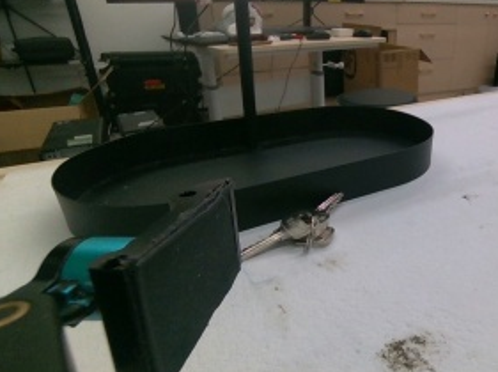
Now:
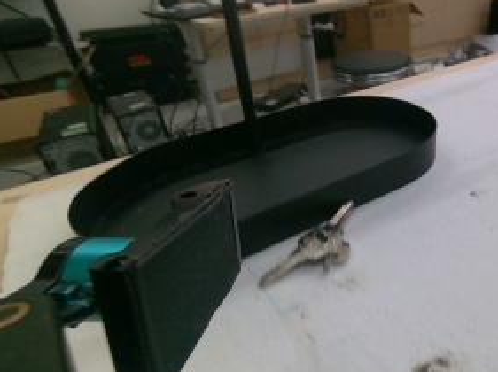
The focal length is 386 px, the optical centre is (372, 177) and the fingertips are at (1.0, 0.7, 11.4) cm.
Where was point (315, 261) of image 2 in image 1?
[296, 240]
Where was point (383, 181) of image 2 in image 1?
[375, 179]
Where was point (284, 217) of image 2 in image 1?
[270, 197]
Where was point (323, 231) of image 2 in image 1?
[308, 213]
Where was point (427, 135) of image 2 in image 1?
[423, 139]
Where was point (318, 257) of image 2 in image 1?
[299, 237]
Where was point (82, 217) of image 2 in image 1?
[67, 188]
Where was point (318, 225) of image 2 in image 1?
[303, 210]
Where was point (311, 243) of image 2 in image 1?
[294, 224]
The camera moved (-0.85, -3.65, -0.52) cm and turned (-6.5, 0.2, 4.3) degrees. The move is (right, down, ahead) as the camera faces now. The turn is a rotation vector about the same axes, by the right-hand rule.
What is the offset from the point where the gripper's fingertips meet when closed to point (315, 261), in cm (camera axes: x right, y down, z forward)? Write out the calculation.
Match in image 1: (296, 240)
Lens distortion: small
With the camera's turn undone = (296, 240) rotated by (6.5, -0.2, -4.3) degrees = (299, 201)
Parallax in y = 201 − 261 = -60 px
Pixels from centre = 201 − 177 = 24 px
Depth = (focal length × move down − pixels from centre × move ahead) / parallax = (386 × (-3.65) − 24 × (-0.52)) / (-60) = (-1408.9 − (-12.48)) / (-60) = -1396.42 / (-60) = 23.3 cm
Right of the camera = (x − centre x) × depth / focal length = (315 − 372) × 23.3 / 386 = -3.4 cm
Down from the camera = (y − centre y) × depth / focal length = (261 − 177) × 23.3 / 386 = 5.1 cm
Offset = (right, down, depth) − fingertips = (-3.4, 5.1, 23.3) − (1.0, 0.7, 11.4) = (-4.4, 4.4, 11.9) cm
Is that point where the fingertips would close? no
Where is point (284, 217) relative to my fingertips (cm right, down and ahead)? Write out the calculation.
Match in image 1: (270, 197)
Lens distortion: small
With the camera's turn undone = (270, 197) rotated by (6.5, -0.2, -4.3) degrees = (269, 161)
Parallax in y = 161 − 217 = -56 px
Pixels from centre = 161 − 177 = -16 px
Depth = (focal length × move down − pixels from centre × move ahead) / parallax = (386 × (-3.65) − (-16) × (-0.52)) / (-56) = (-1408.9 − 8.32) / (-56) = -1417.22 / (-56) = 25.3 cm
Right of the camera = (x − centre x) × depth / focal length = (284 − 372) × 25.3 / 386 = -5.8 cm
Down from the camera = (y − centre y) × depth / focal length = (217 − 177) × 25.3 / 386 = 2.6 cm
Offset = (right, down, depth) − fingertips = (-5.8, 2.6, 25.3) − (1.0, 0.7, 11.4) = (-6.8, 1.9, 13.9) cm
Is that point where the fingertips would close? no
